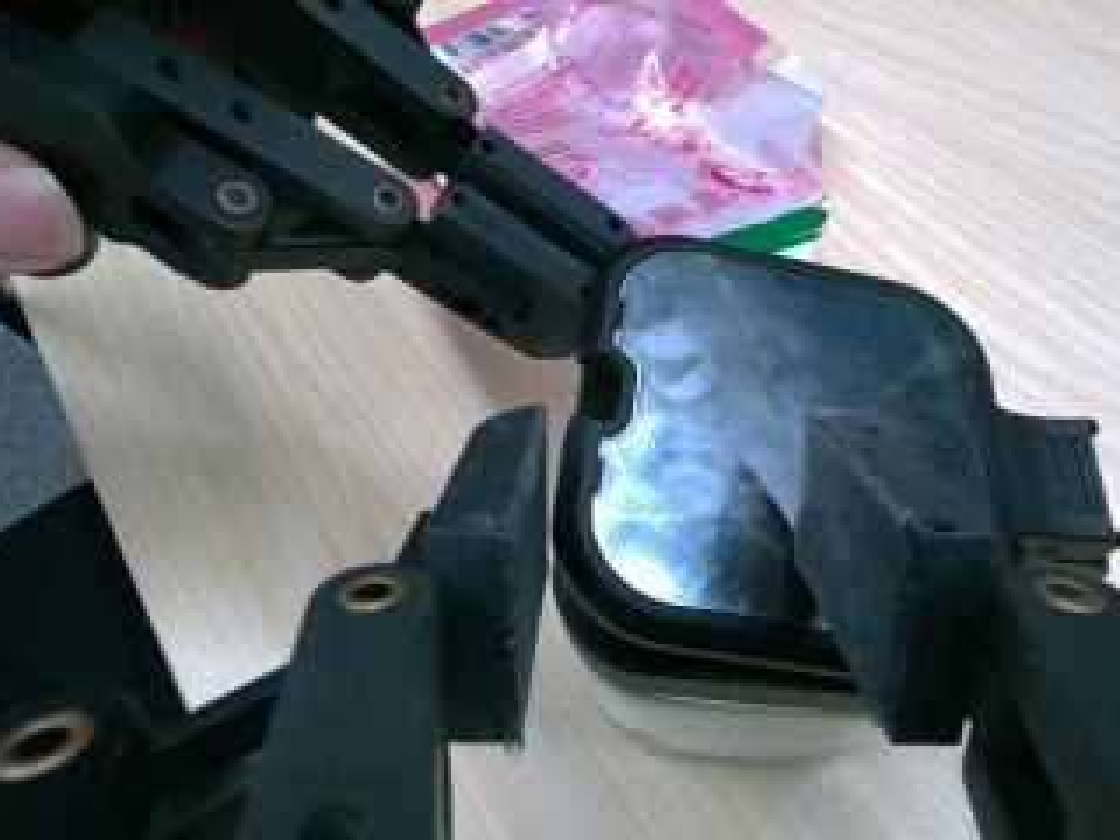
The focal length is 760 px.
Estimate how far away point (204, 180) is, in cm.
12.1
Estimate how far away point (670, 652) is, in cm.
11.8
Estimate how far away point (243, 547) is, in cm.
22.5
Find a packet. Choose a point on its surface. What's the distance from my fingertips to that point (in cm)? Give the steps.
Where the fingertips would meet: pixel (671, 463), depth ≈ 11.2 cm
Packet: pixel (652, 96), depth ≈ 26.7 cm
Forward = object depth − fingertip depth = 26.7 − 11.2 = 15.5 cm
Right of the fingertips ≈ 0.6 cm
Down from the fingertips ≈ -12.0 cm
Distance = √(forward² + right² + down²) = √(15.5² + 0.6² + (-12.0)²) = 19.6 cm
